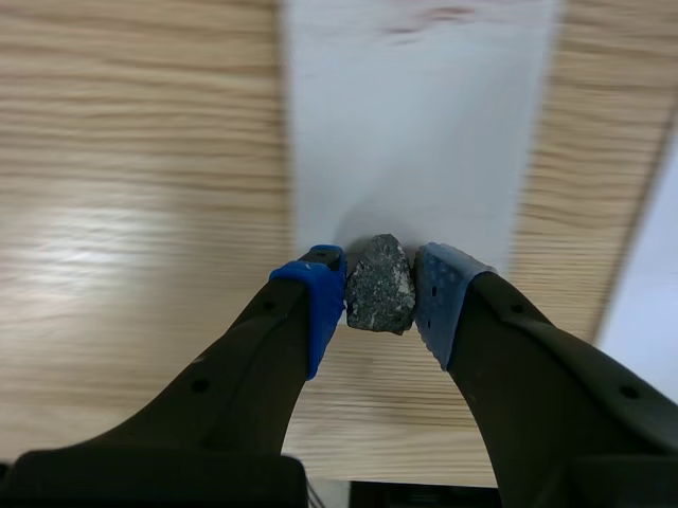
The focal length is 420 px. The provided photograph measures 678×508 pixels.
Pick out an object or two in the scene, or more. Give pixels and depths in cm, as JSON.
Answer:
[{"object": "white streak plate", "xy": [424, 127], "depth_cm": 10.2}, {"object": "grey speckled rock chip", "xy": [380, 284], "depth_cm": 12.7}]

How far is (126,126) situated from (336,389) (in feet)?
0.37

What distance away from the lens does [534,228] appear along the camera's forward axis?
125 mm

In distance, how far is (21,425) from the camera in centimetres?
17.3

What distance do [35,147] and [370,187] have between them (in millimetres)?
97

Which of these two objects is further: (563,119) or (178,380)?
(563,119)

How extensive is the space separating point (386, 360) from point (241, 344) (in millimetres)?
78

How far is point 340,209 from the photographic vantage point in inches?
4.62

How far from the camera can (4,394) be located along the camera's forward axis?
0.17 meters

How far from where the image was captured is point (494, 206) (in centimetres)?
11.6

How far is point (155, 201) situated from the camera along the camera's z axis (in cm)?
12.6

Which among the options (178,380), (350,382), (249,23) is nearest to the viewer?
(178,380)

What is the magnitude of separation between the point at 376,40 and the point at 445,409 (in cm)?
13.0

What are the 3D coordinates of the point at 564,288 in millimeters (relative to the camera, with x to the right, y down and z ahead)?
(72, 9, 134)

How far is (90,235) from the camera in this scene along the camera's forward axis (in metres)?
0.13

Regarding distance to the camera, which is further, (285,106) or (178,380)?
(285,106)

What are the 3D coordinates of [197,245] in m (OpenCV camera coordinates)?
(-0.046, -0.005, 0.132)

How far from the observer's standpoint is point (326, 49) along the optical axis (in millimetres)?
94
